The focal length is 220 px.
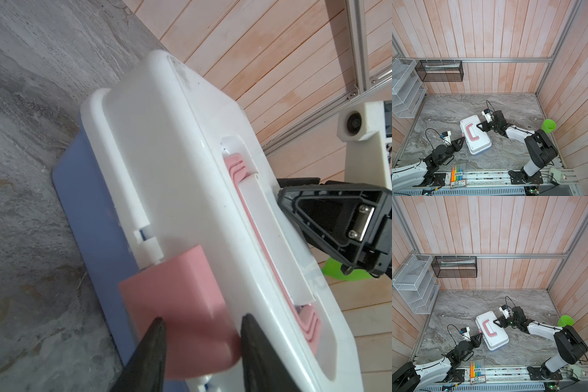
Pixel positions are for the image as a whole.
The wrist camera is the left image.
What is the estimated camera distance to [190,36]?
0.533 metres

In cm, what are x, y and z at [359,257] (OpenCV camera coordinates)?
(14.8, 5.1, 19.2)

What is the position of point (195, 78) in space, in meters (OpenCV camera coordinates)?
(0.000, -0.070, 0.143)

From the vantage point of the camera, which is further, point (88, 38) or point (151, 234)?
point (88, 38)

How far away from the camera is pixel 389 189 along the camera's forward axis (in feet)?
0.577

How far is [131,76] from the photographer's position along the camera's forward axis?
0.126 m

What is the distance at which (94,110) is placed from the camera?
132mm

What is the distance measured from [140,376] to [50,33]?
31.5 centimetres

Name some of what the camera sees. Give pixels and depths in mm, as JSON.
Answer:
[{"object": "pink latch", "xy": [181, 305], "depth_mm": 94}]

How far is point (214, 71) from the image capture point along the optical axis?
61.7 centimetres

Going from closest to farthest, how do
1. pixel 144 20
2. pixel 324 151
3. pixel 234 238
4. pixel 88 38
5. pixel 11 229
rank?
pixel 234 238 < pixel 11 229 < pixel 88 38 < pixel 144 20 < pixel 324 151

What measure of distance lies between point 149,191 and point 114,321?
0.097m

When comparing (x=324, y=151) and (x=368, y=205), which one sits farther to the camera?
(x=324, y=151)

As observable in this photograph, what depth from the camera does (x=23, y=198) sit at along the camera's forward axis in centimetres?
15.8

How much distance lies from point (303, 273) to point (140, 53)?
0.413 metres

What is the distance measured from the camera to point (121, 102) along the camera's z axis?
0.129 meters

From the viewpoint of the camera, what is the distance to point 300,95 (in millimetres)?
740

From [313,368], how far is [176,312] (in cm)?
7.1
